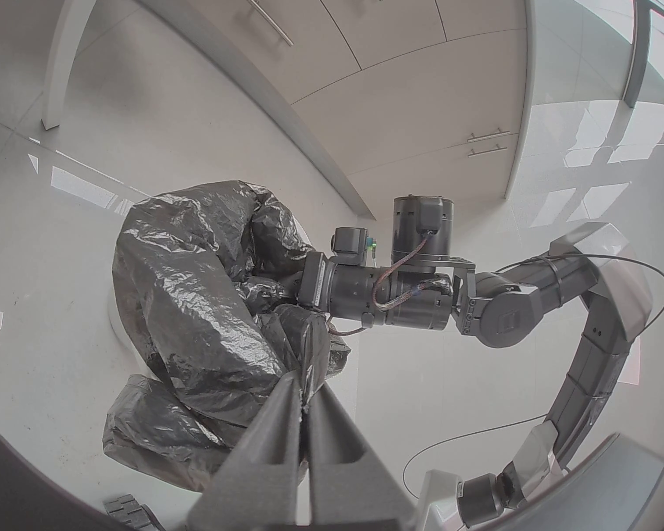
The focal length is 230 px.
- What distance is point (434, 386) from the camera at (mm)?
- about 871 mm
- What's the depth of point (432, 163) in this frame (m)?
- about 0.784 m
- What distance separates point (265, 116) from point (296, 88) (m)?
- about 0.171 m
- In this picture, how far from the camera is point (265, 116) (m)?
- about 0.627 m
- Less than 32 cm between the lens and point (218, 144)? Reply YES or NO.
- NO
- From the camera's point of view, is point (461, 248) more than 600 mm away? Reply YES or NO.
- YES
